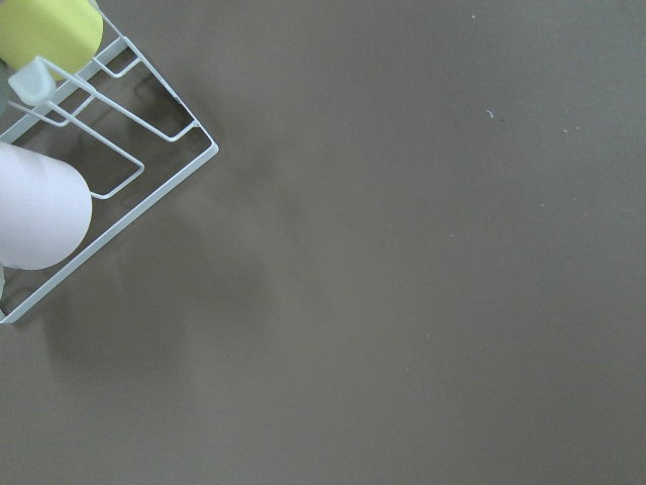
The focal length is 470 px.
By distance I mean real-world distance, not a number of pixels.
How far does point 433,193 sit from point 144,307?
26.2cm

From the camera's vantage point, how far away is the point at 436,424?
1.204 feet

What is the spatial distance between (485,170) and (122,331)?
13.11 inches

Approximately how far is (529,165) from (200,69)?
11.61 inches

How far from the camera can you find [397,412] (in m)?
0.371

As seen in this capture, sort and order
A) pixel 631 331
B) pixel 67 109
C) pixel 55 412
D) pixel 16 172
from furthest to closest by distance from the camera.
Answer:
1. pixel 67 109
2. pixel 55 412
3. pixel 631 331
4. pixel 16 172

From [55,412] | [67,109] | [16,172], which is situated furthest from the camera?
[67,109]

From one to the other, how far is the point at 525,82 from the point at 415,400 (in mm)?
276

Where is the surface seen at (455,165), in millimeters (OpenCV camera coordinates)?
(109, -66, 388)

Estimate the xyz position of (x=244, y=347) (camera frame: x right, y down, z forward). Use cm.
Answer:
(-6.5, 8.4, 38.9)

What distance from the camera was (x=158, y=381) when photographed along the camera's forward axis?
15.46 inches

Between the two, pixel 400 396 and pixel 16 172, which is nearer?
pixel 16 172

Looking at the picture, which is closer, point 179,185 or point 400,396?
point 400,396

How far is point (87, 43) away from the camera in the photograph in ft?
1.092

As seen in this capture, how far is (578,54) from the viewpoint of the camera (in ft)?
1.275

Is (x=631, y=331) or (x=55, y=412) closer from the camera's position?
(x=631, y=331)

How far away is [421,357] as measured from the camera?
0.374 metres

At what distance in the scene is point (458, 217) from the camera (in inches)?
15.09

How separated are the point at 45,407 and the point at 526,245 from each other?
1.389 ft

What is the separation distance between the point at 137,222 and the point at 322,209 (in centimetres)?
16.2

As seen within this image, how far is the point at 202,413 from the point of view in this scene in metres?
0.386

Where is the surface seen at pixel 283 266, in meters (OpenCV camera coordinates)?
(-0.034, 0.018, 0.393)

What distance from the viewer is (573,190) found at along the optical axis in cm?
37.7
